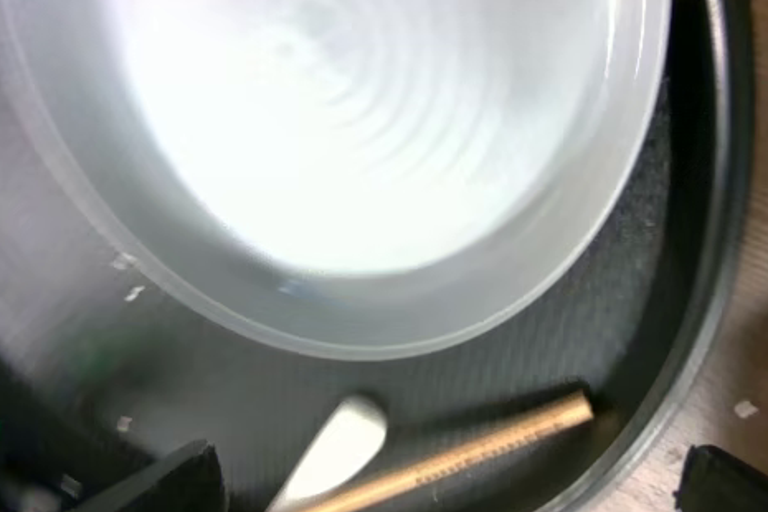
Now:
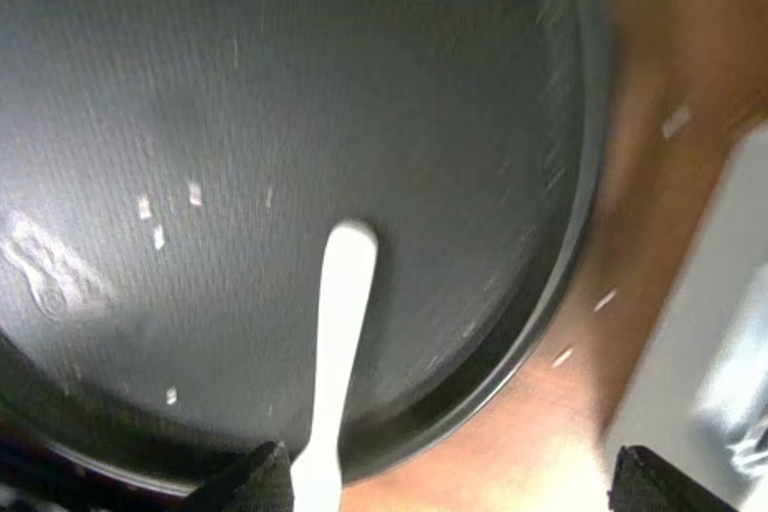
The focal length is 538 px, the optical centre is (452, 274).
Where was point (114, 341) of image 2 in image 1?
[155, 363]
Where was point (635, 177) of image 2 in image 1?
out of view
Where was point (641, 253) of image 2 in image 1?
out of view
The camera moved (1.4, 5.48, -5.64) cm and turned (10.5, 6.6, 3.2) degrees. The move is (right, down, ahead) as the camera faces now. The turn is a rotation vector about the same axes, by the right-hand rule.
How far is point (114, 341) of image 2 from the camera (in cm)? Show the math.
In image 1: (155, 363)
Lens distortion: small
Without the rotation = (155, 363) rotated by (-10.5, -6.6, -3.2) degrees = (58, 501)
Parallax in y = 501 − 341 = 160 px
Pixels from centre = 501 − 274 = 227 px
Depth = (focal length × move down − pixels from centre × move ahead) / parallax = (538 × 5.48 − 227 × (-5.64)) / 160 = (2948.24 − (-1280.28)) / 160 = 4228.52 / 160 = 26.4 cm
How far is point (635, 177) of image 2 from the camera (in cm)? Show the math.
In image 1: out of view, so can't triangulate
Depth ≈ 20.3 cm
